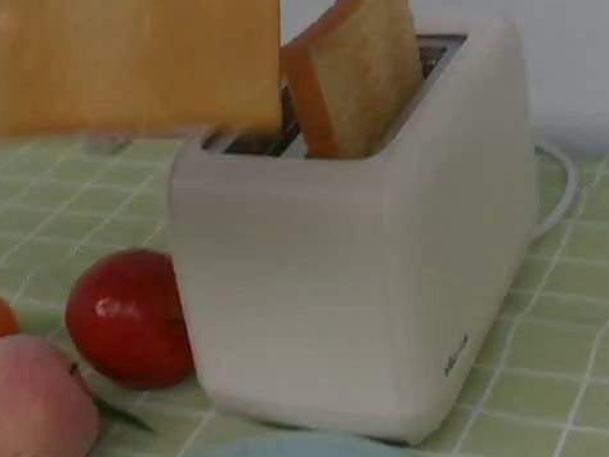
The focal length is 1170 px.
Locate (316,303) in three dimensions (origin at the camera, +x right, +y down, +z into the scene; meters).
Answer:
(0.005, 0.035, 0.539)

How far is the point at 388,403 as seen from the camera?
551 millimetres

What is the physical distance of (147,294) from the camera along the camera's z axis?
0.644m

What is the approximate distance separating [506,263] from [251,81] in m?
0.326

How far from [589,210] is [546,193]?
3.6cm

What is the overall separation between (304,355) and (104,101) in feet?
0.804

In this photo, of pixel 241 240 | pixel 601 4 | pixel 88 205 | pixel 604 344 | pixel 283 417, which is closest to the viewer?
pixel 241 240

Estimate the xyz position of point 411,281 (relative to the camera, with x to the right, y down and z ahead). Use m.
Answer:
(0.048, 0.024, 0.524)

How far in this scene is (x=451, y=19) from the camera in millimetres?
652

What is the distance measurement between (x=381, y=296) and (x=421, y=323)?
0.028 m

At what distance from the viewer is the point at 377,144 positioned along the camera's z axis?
0.564m

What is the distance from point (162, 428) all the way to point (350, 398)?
136mm

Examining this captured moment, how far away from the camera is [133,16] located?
1.100 feet

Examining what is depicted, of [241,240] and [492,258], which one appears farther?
[492,258]

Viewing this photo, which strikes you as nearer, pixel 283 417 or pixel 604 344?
pixel 283 417

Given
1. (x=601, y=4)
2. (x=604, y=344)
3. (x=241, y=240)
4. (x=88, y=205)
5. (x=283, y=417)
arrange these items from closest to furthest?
(x=241, y=240), (x=283, y=417), (x=604, y=344), (x=601, y=4), (x=88, y=205)

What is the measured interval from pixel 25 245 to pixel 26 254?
1.6 centimetres

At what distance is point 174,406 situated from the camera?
66.0 centimetres

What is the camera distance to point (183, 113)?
1.148 ft

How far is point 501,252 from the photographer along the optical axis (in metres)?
0.636

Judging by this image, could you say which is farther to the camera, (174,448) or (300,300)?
(174,448)

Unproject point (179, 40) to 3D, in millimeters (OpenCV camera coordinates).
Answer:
(-36, -54, 343)

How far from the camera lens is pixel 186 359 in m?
0.660
